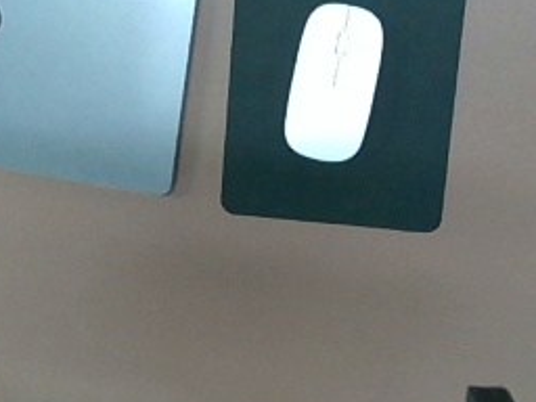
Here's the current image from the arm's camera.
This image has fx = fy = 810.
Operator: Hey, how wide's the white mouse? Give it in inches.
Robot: 2.2 in.
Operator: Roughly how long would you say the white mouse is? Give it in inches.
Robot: 4.5 in.
